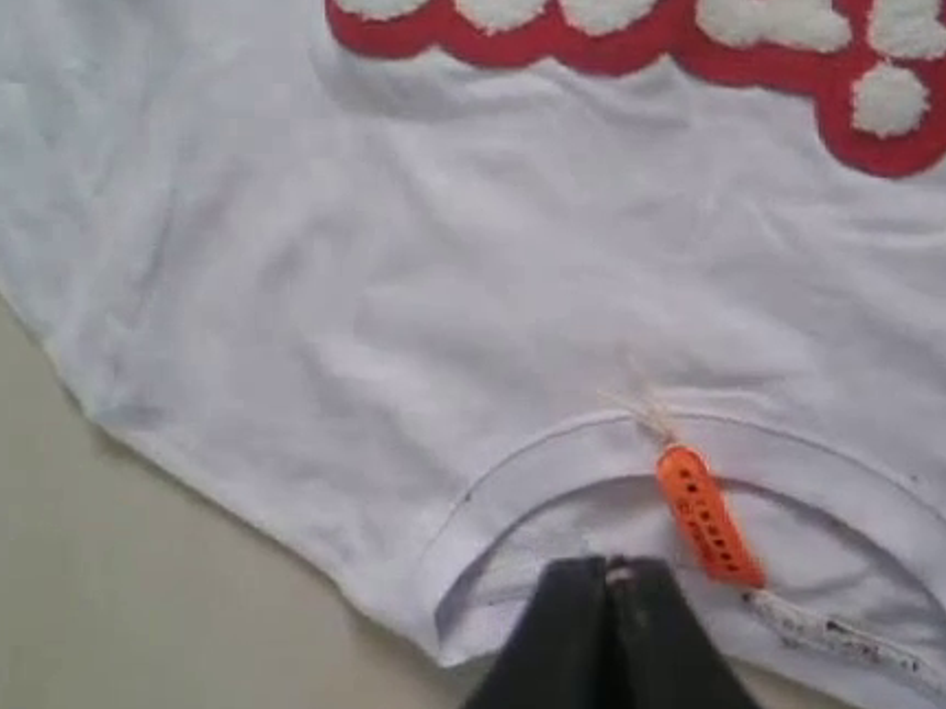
[request] When the orange tag at (710, 514) is moved to the collar at (497, 501), does it go right or left in the photo?
A) right
B) left
[reply] B)
[request] do the fingertips overshoot the collar at (497, 501) when the gripper goes 5 in forward?
A) Yes
B) No
[reply] B)
